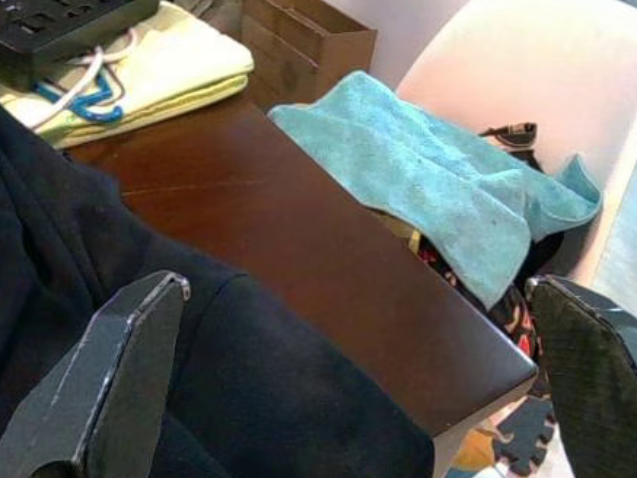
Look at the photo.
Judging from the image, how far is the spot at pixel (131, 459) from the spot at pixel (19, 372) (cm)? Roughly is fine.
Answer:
about 13cm
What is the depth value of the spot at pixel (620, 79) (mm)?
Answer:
about 570mm
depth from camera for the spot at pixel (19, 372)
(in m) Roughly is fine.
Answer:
about 0.19m
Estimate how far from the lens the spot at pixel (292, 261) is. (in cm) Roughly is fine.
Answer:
about 34cm
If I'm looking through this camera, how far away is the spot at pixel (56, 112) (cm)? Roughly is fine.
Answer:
about 39cm
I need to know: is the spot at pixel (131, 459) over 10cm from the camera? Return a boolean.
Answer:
false
